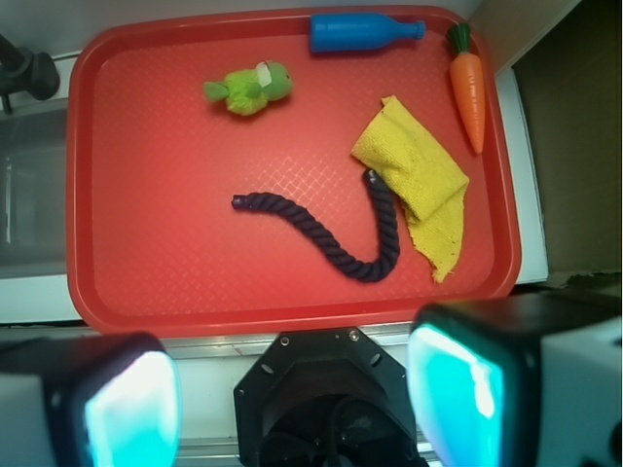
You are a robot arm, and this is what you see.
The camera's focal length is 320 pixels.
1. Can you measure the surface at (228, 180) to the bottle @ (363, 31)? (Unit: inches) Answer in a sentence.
The distance from the surface at (228, 180) to the bottle @ (363, 31) is 7.2 inches.
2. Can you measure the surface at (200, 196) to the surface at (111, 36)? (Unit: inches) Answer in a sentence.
The distance from the surface at (200, 196) to the surface at (111, 36) is 7.1 inches.
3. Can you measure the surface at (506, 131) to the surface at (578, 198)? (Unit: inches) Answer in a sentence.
The distance from the surface at (506, 131) to the surface at (578, 198) is 3.6 inches.
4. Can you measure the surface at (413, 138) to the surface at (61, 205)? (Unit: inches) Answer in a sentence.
The distance from the surface at (413, 138) to the surface at (61, 205) is 12.8 inches.
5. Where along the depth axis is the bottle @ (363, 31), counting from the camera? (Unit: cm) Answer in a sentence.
The camera sees the bottle @ (363, 31) at a depth of 28.1 centimetres.
